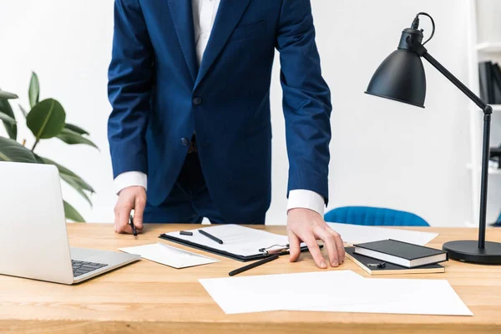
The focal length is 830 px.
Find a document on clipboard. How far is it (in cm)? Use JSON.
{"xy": [233, 241], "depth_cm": 182.8}
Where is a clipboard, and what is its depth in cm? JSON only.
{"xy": [229, 254], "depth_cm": 170.0}
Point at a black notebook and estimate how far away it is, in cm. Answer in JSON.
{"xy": [389, 265], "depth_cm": 160.2}
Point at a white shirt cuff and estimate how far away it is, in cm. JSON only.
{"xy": [306, 200], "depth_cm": 180.7}
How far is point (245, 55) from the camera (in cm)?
209.8
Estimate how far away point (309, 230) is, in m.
1.685
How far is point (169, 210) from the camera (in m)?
2.248
